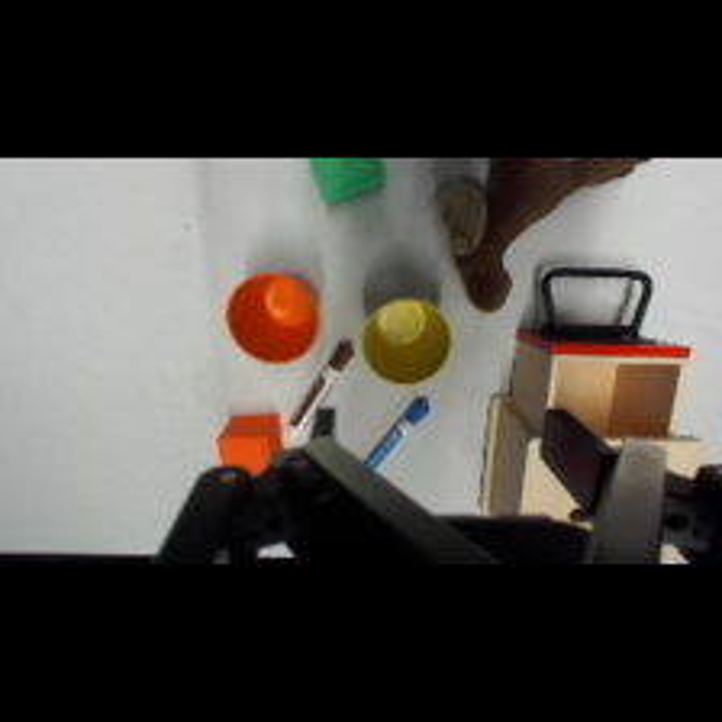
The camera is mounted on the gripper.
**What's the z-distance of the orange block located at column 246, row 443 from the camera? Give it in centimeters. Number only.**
41.2

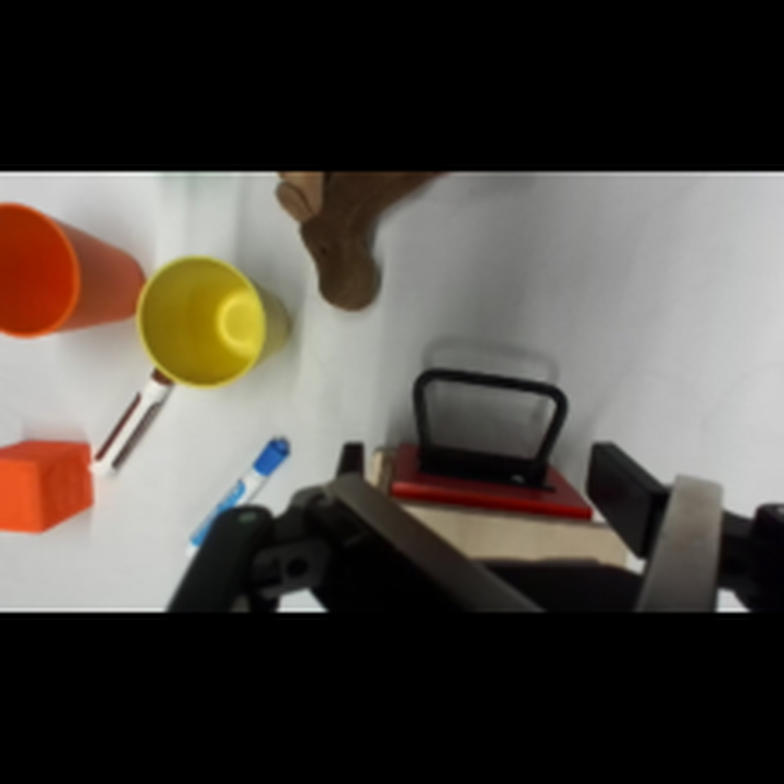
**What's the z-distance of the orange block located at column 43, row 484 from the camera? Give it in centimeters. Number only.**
31.9

